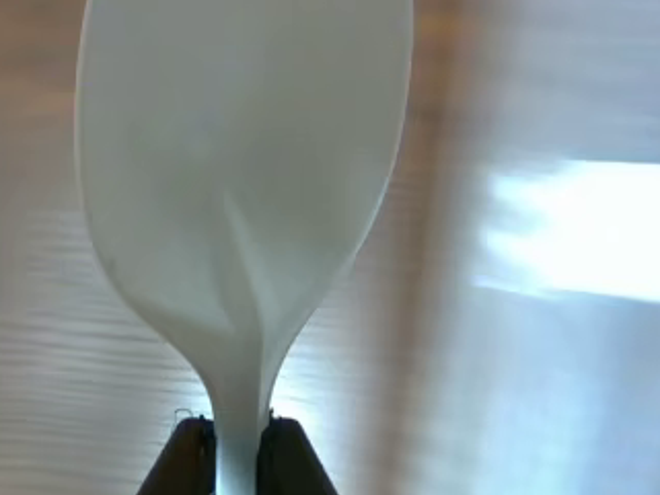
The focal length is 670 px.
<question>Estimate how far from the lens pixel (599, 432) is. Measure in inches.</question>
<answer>10.7 in</answer>
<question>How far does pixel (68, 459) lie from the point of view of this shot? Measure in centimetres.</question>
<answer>23.8 cm</answer>
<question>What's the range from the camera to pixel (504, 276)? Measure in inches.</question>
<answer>9.5 in</answer>
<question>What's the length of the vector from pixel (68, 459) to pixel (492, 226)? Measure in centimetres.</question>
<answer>17.3 cm</answer>
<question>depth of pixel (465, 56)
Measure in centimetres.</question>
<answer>21.4 cm</answer>
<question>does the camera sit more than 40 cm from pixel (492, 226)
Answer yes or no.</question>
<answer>No</answer>
